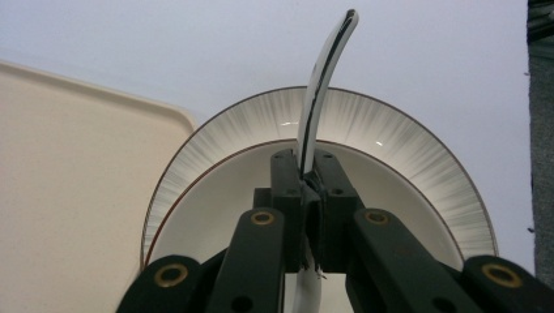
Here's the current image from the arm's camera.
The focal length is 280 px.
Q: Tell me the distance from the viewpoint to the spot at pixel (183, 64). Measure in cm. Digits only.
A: 24.3
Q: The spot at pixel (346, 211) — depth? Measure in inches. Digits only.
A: 3.1
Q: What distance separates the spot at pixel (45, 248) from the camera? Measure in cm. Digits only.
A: 18.0
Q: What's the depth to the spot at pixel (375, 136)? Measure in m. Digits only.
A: 0.173
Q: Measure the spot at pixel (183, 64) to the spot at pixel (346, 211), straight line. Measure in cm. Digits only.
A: 21.5
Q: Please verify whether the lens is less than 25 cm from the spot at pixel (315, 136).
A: Yes
